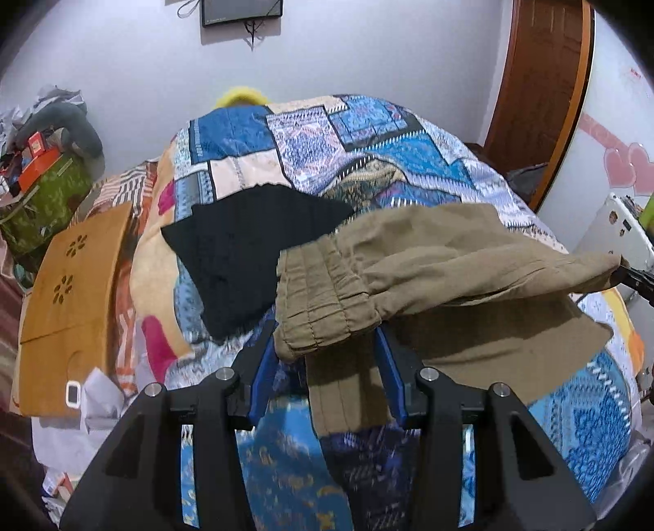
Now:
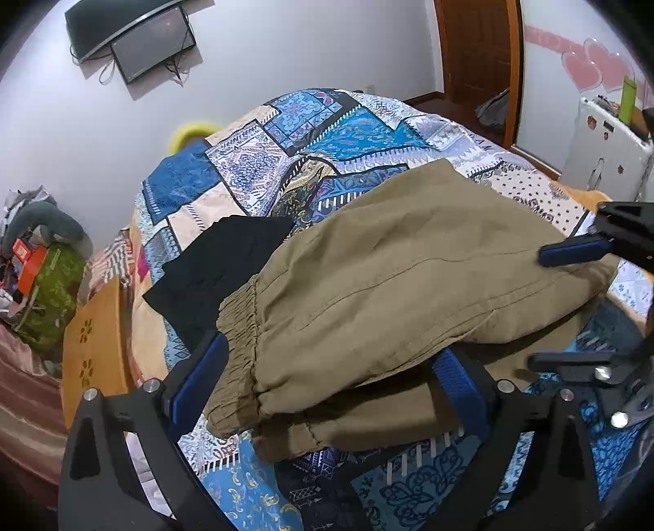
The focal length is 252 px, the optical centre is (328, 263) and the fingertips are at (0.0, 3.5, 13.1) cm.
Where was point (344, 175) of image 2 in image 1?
[413, 185]
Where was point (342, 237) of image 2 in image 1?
[422, 224]
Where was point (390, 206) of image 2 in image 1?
[458, 220]
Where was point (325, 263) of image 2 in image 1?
[405, 238]
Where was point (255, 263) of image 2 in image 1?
[299, 236]
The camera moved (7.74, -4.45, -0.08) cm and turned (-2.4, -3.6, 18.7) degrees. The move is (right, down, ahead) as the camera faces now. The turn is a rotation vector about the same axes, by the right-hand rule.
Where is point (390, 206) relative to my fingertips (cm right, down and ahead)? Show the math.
Same point in image 1: (458, 220)
Lens distortion: too large to triangulate
Depth by eye ≈ 23.0 cm
Right of the camera ≈ 5.9 cm
Down from the camera ≈ -5.4 cm
Offset = (right, down, depth) - fingertips = (5.9, -5.4, 23.0) - (0.0, 3.5, 13.1) = (5.9, -8.9, 9.9) cm
If I closed now, would that point be between the fingertips? no
